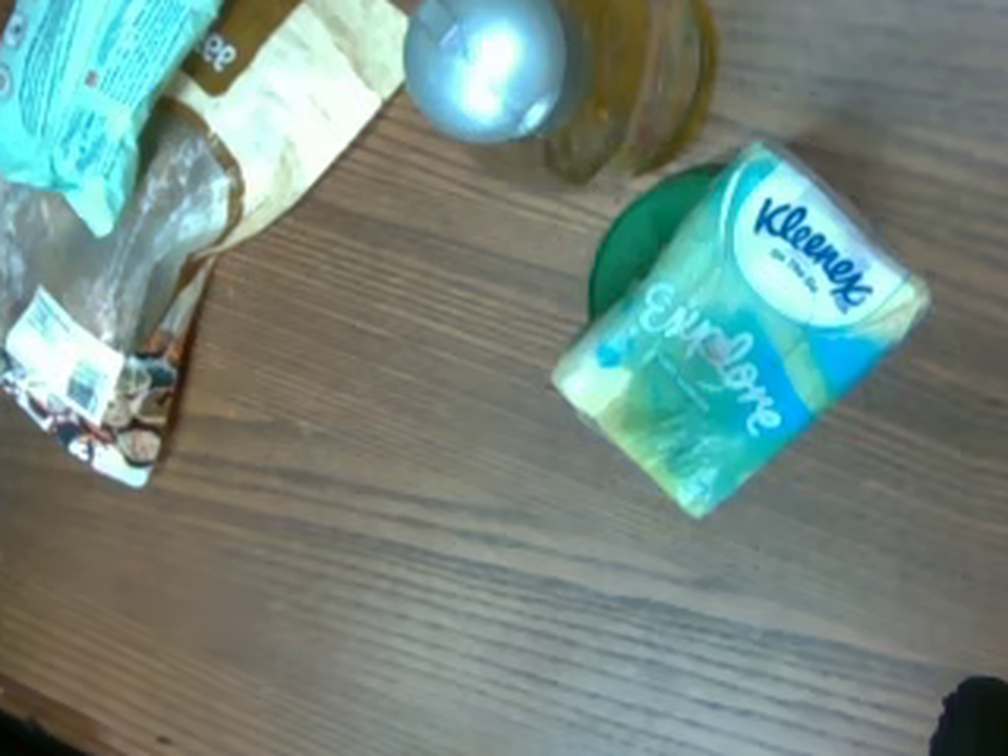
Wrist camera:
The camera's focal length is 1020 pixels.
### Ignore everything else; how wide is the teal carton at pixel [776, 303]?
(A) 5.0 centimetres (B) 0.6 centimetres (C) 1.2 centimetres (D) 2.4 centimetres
(A) 5.0 centimetres

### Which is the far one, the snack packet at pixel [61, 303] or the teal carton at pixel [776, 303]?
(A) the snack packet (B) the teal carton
(A) the snack packet

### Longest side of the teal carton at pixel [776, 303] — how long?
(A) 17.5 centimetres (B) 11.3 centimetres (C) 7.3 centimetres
(C) 7.3 centimetres

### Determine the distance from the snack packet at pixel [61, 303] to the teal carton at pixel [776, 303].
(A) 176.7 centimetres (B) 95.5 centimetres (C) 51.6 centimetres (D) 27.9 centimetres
(D) 27.9 centimetres

